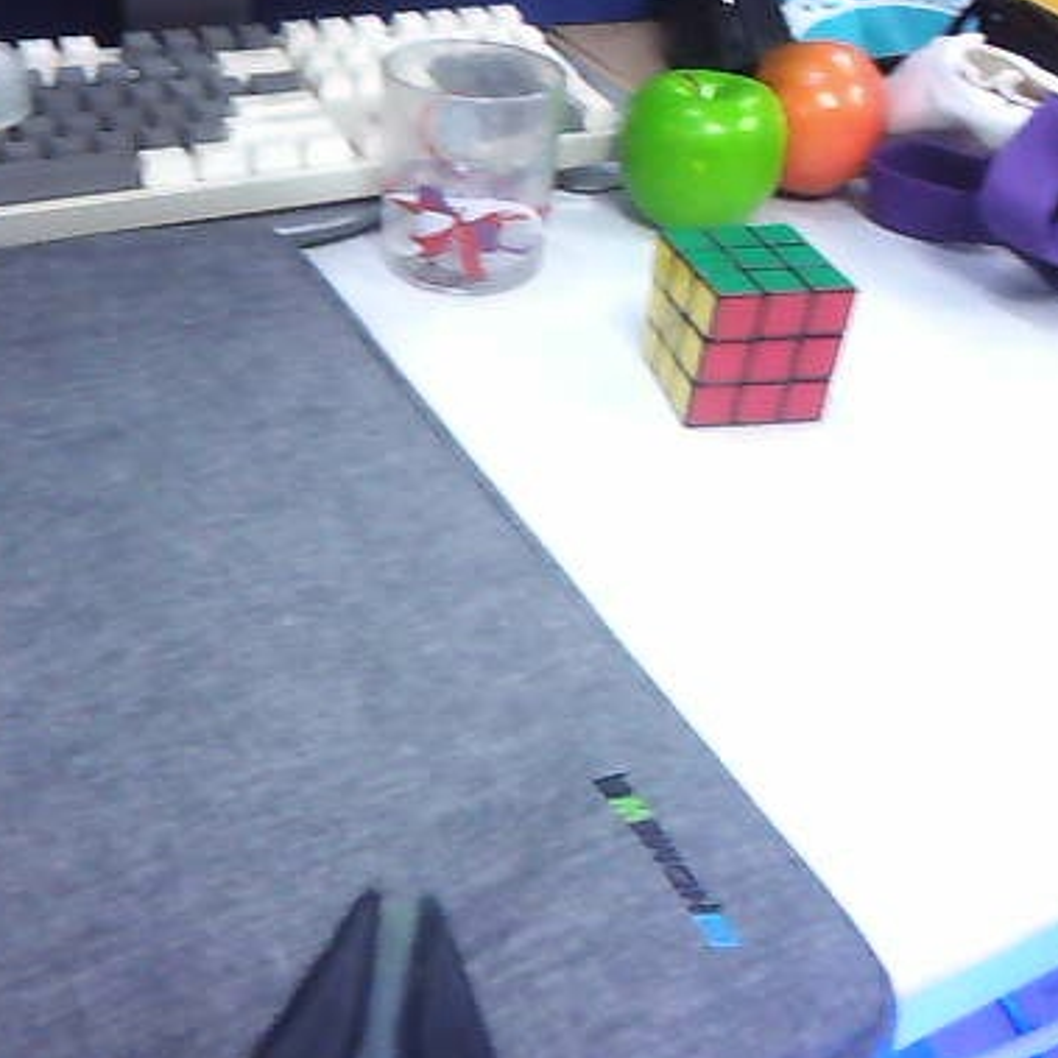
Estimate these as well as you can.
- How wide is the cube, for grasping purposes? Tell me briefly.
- About 3.0in across.
